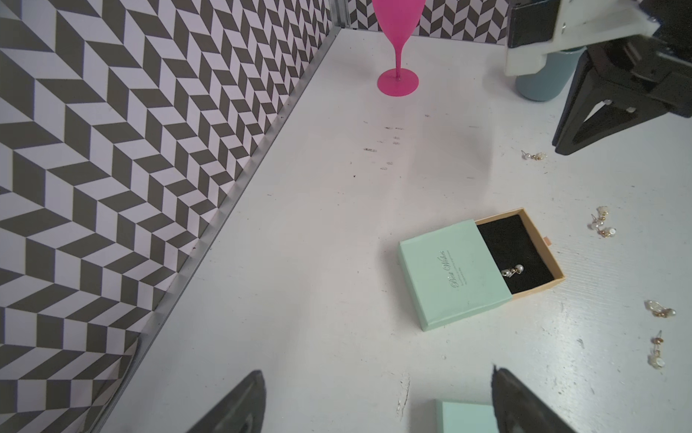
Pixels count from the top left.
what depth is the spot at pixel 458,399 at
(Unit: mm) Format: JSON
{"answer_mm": 228}

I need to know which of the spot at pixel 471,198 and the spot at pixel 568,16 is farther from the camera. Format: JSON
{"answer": "spot at pixel 471,198"}

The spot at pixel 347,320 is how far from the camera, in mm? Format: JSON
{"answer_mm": 276}

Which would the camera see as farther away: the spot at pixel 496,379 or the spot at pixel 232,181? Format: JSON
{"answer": "spot at pixel 232,181"}

